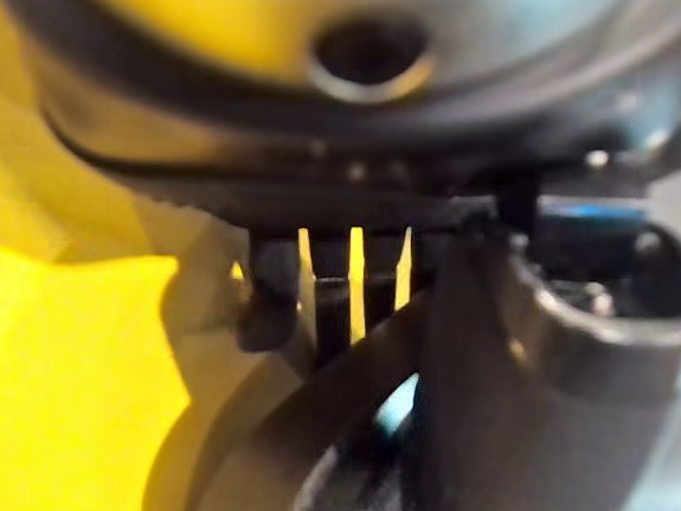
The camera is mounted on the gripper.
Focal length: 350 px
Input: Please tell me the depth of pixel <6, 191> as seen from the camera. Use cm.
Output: Roughly 7.6 cm.
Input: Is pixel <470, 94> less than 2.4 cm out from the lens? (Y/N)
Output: N.
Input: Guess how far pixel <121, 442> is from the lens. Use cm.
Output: Roughly 7.6 cm.
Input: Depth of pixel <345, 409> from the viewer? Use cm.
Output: Roughly 6.8 cm.
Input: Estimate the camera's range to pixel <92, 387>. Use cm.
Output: Roughly 7.6 cm.
